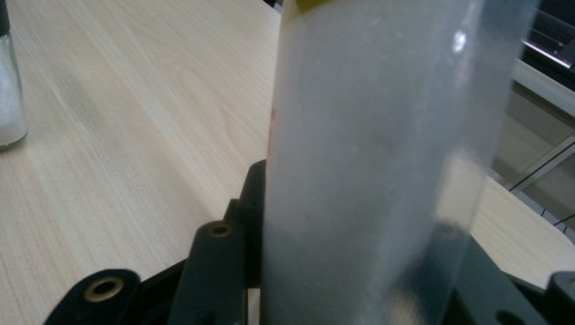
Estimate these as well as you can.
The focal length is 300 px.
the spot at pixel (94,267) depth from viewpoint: 5.7 inches
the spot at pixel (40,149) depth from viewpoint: 7.0 inches
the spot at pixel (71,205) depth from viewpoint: 6.4 inches
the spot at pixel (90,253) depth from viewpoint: 5.9 inches
